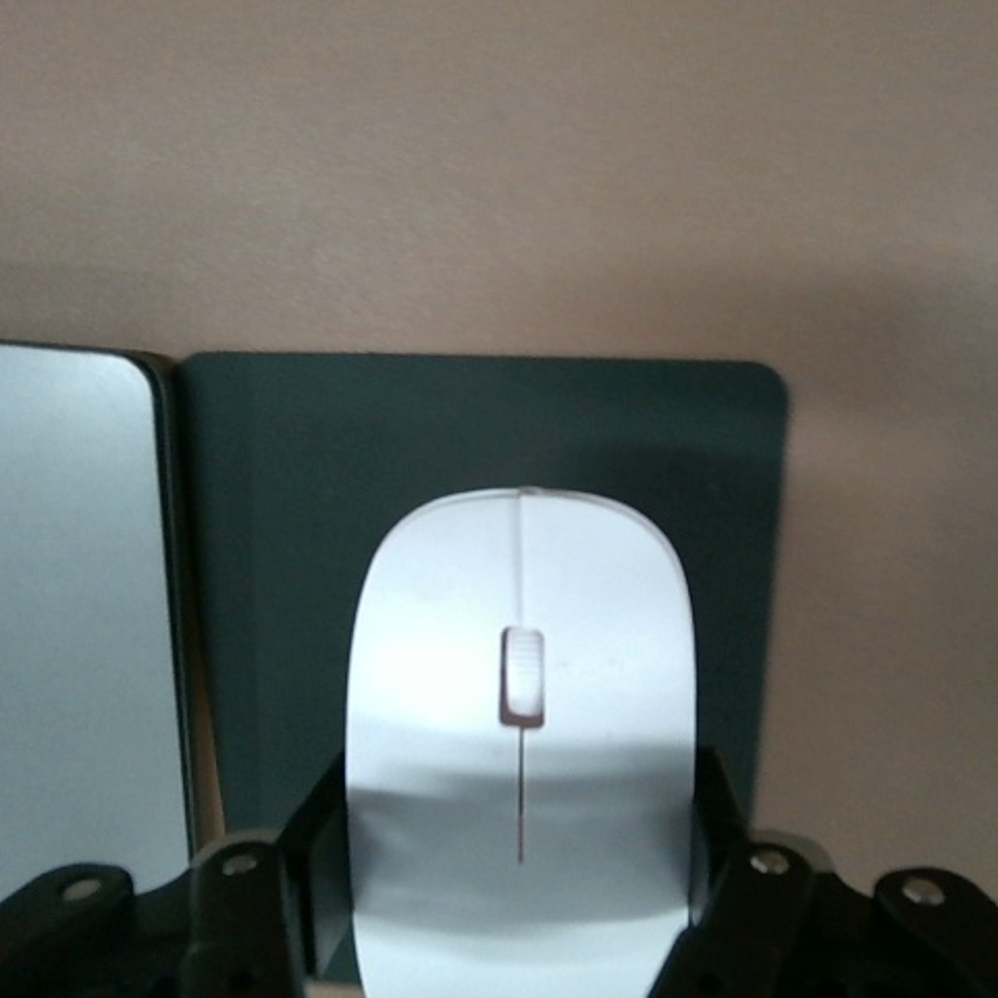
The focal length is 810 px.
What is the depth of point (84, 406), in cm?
20.2
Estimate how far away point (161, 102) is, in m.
0.194
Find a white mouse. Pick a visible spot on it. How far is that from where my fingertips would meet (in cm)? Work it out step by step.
Where the fingertips would meet: pixel (527, 812), depth ~ 16.4 cm
White mouse: pixel (522, 705), depth ~ 12.8 cm
Forward = object depth - fingertip depth = 12.8 - 16.4 = -3.6 cm
Right of the fingertips ~ 0.2 cm
Down from the fingertips ~ -3.1 cm
Distance = sqrt(forward**2 + right**2 + down**2) = sqrt((-3.6)**2 + 0.2**2 + (-3.1)**2) = 4.8 cm
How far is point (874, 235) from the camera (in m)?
0.194
